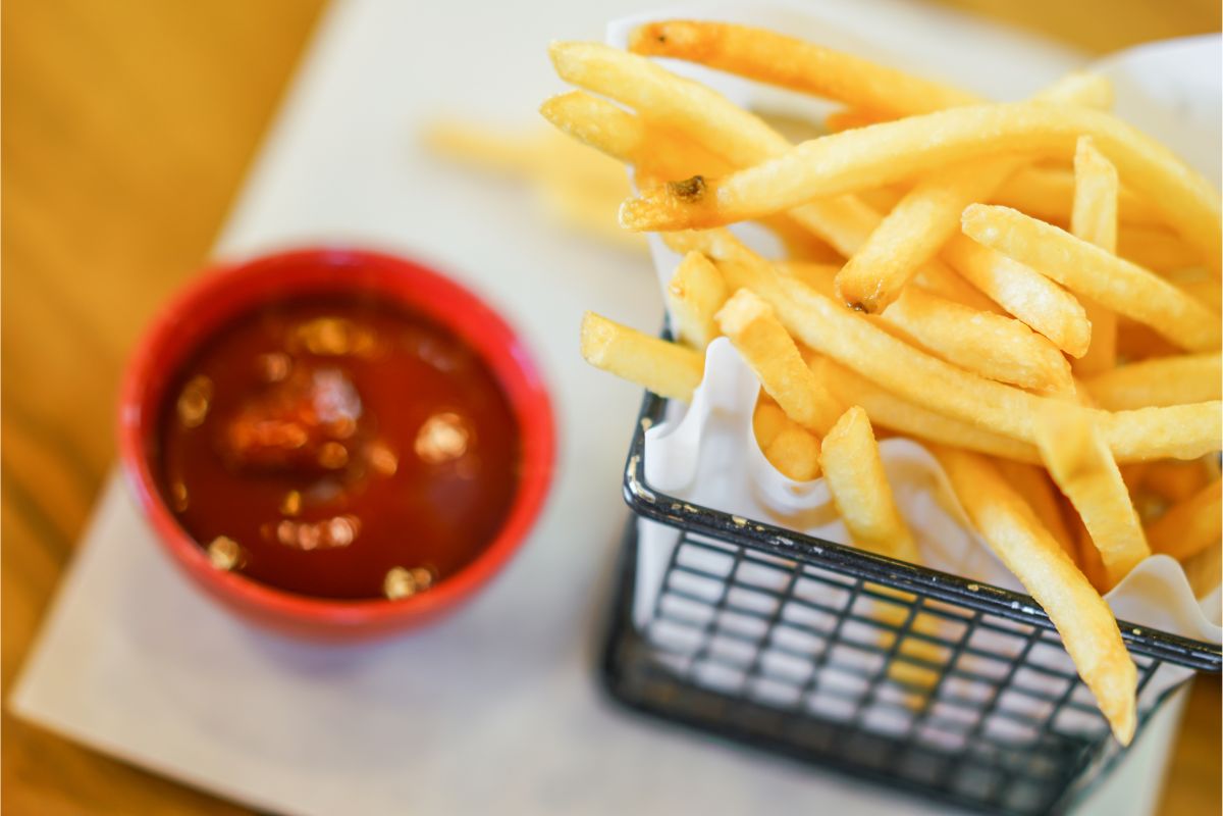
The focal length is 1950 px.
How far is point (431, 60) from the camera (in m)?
0.422
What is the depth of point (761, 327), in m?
0.259
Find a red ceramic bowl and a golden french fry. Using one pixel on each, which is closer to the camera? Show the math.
Red ceramic bowl: pixel (299, 282), depth ≈ 35.6 cm
Golden french fry: pixel (795, 66), depth ≈ 28.1 cm
Comparison: 28.1 < 35.6
Closer to the camera: golden french fry
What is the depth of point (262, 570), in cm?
33.3
